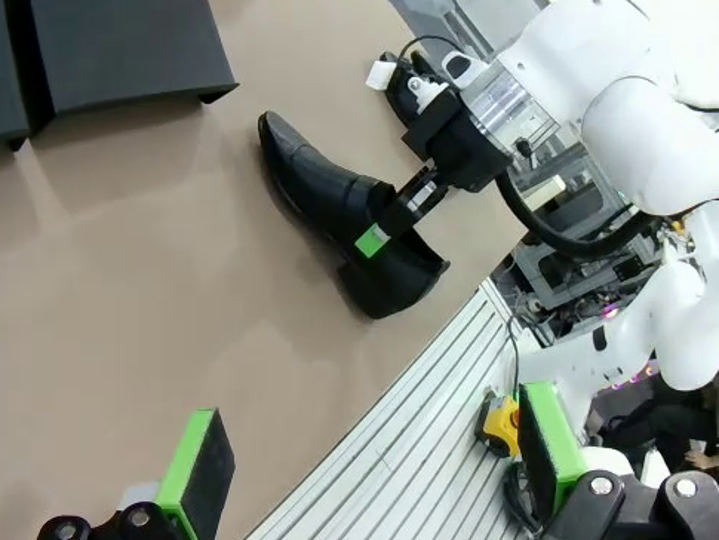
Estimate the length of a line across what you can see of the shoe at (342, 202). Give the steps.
True size ≈ 25.8 cm
Edges: (282, 119), (414, 301)
Apparent size = √((414 - 282)² + (301 - 119)²) = 225 px
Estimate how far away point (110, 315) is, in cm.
40.7
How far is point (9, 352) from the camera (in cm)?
33.5
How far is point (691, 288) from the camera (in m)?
0.79
